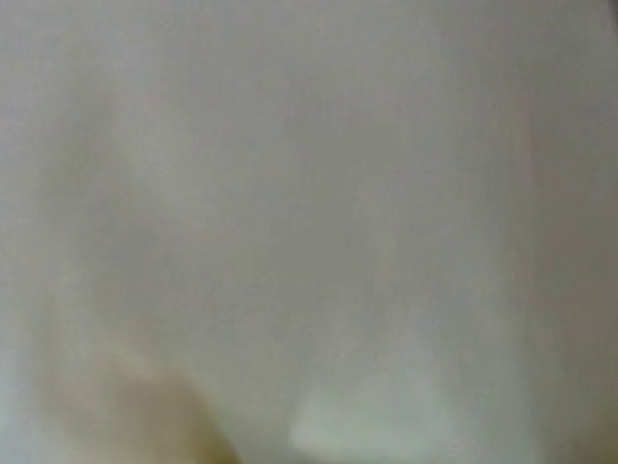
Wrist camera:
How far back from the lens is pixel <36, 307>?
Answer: 4.5 inches.
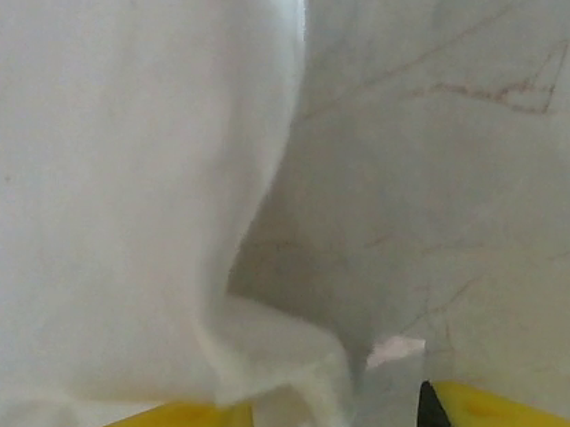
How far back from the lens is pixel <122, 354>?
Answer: 4.4 inches.
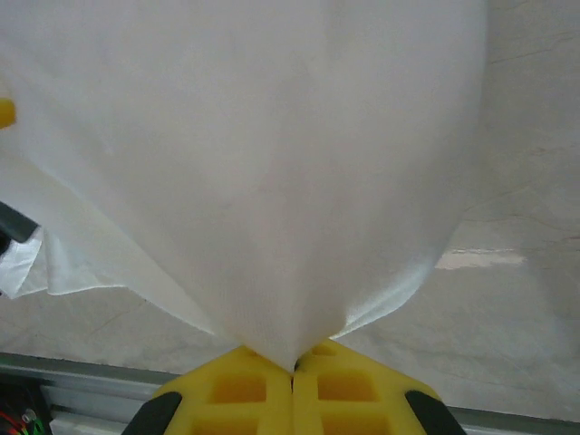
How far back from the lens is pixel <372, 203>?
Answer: 6.3 inches.
